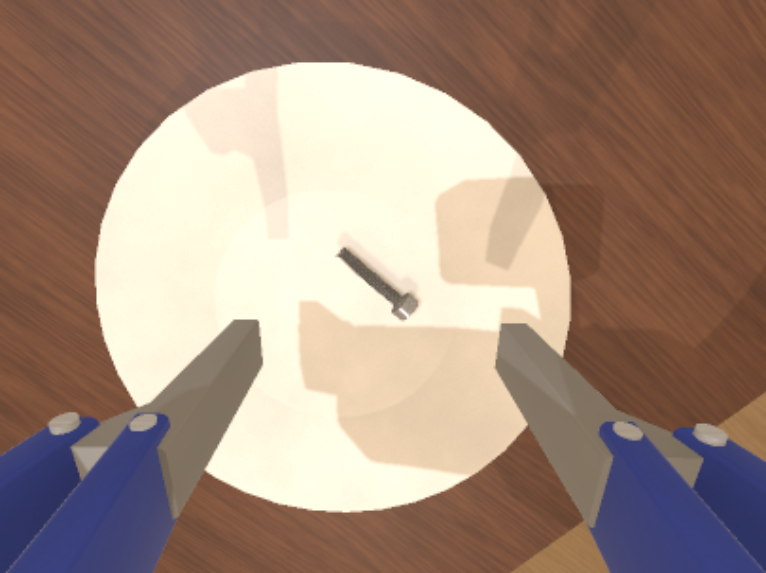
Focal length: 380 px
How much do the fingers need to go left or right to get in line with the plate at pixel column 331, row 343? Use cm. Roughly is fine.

2 centimeters left.

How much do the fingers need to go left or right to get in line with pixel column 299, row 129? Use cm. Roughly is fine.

3 centimeters left.

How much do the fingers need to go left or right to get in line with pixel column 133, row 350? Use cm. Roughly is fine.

11 centimeters left.

